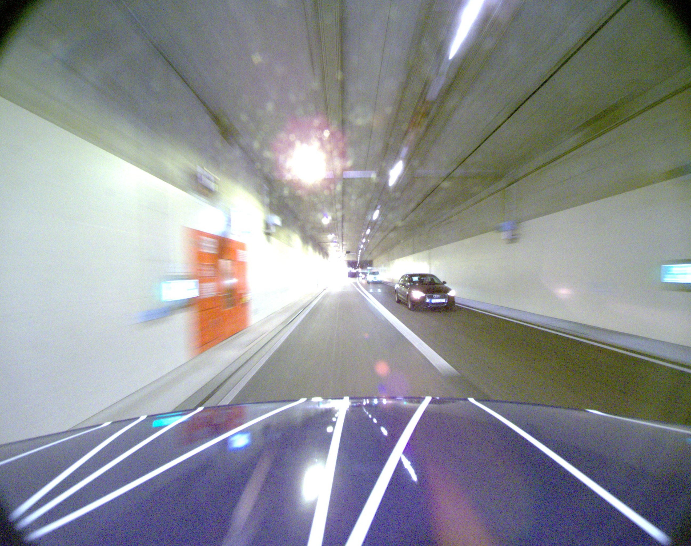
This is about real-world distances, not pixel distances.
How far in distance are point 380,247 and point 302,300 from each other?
73.5ft

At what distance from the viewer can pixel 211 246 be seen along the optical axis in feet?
16.9

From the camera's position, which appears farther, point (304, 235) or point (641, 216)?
point (304, 235)

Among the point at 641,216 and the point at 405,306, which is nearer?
the point at 641,216

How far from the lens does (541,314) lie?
7.52 meters

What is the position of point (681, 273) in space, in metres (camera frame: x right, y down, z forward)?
(5.90, -0.04, 4.29)

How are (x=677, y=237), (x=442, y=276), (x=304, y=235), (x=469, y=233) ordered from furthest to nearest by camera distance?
(x=304, y=235), (x=442, y=276), (x=469, y=233), (x=677, y=237)

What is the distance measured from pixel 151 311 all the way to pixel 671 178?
9068mm

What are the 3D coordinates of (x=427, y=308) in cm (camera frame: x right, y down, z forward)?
(336, 137, 1008)

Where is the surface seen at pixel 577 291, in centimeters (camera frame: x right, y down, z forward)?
(594, 40, 624)

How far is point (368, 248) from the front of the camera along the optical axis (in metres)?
36.2

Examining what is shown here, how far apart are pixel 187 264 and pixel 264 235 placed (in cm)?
421

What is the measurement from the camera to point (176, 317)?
13.1 ft

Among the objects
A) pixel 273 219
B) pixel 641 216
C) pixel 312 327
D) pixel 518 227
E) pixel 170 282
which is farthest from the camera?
pixel 273 219

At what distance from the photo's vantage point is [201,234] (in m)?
4.85

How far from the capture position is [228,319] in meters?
5.90

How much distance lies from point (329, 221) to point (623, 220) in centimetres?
1247

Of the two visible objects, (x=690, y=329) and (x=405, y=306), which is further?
(x=405, y=306)

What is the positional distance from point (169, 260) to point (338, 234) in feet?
56.5

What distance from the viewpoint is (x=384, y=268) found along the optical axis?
142 ft

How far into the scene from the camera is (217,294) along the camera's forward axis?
538 centimetres

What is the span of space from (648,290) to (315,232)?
59.5ft

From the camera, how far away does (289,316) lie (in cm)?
954
